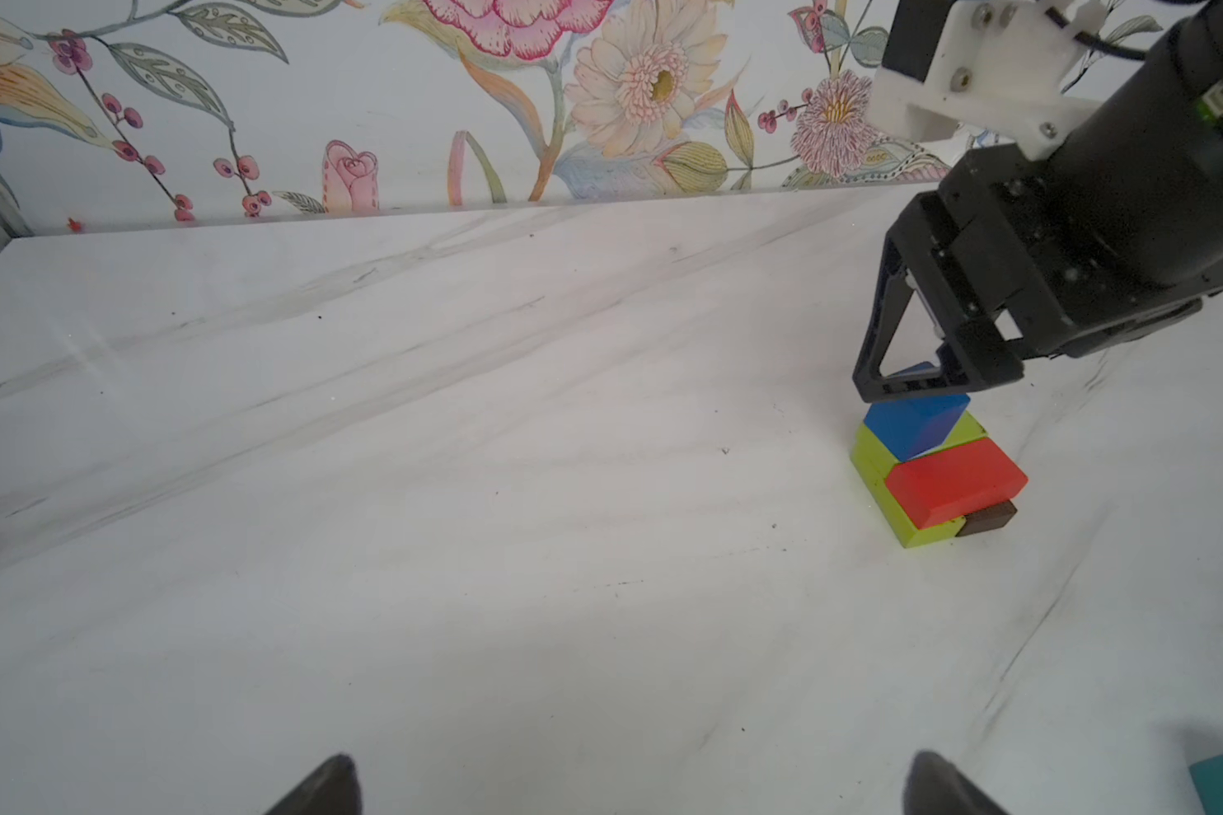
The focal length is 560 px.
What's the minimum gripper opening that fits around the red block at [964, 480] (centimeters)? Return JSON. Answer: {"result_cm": 3.2}
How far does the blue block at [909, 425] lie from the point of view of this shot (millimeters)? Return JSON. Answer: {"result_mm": 271}
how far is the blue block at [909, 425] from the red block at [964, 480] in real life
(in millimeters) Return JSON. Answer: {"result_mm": 40}
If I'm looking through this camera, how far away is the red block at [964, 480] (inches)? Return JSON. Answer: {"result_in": 10.9}
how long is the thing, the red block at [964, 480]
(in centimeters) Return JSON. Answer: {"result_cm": 6.2}
